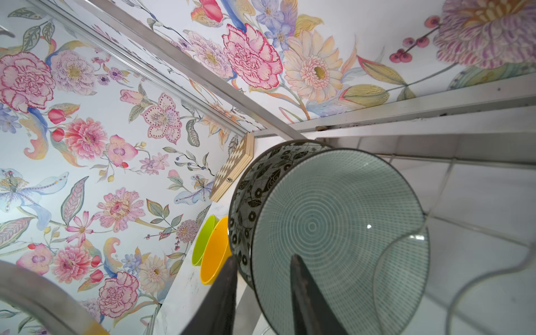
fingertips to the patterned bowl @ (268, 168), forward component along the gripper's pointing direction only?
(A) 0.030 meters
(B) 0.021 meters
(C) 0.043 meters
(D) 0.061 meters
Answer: D
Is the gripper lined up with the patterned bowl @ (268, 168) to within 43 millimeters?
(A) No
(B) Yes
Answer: B
